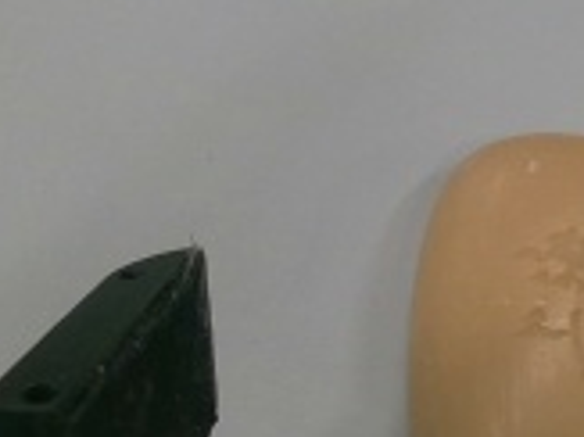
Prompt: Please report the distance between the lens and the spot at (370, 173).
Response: Relative to the camera, the spot at (370, 173) sits at a depth of 19.3 cm.

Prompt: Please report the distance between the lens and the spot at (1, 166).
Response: Relative to the camera, the spot at (1, 166) sits at a depth of 21.3 cm.

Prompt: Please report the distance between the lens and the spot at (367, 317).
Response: Relative to the camera, the spot at (367, 317) sits at a depth of 17.3 cm.

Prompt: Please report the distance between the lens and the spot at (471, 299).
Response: Relative to the camera, the spot at (471, 299) sits at a depth of 14.8 cm.

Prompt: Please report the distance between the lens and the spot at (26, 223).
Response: Relative to the camera, the spot at (26, 223) sits at a depth of 20.2 cm.

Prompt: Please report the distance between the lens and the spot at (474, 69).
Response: Relative to the camera, the spot at (474, 69) sits at a depth of 20.4 cm.

